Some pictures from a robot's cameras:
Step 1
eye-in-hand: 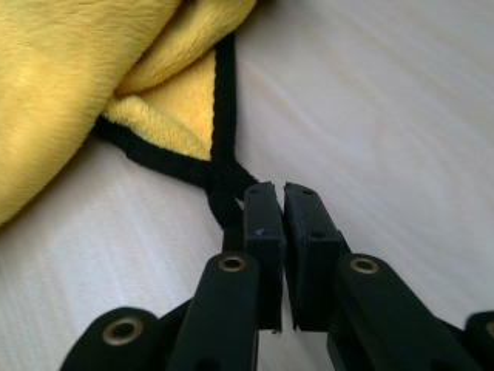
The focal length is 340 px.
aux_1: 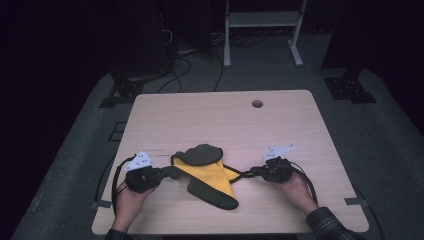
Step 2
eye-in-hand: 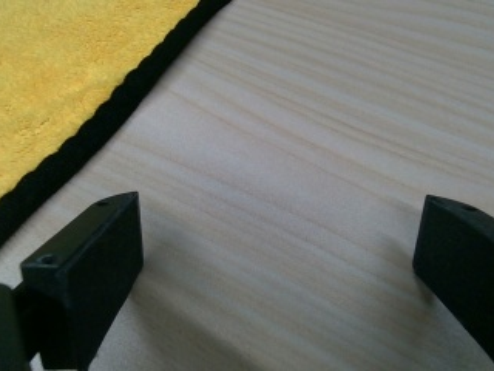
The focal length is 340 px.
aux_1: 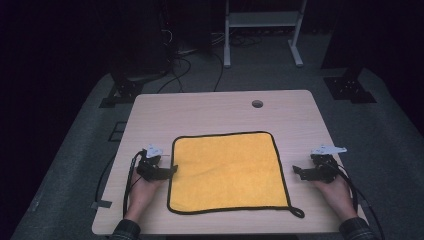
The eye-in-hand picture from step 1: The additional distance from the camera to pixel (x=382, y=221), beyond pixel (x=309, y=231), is 5 centimetres.
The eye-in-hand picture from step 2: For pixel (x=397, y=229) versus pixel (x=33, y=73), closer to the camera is pixel (x=397, y=229).
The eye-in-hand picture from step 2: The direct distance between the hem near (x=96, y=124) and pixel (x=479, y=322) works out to 13 centimetres.
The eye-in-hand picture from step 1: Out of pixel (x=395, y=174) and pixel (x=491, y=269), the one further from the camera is pixel (x=395, y=174).
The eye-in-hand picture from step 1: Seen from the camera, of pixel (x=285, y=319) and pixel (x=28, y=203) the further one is pixel (x=28, y=203).
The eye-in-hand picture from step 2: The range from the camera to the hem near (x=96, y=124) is 13 centimetres.
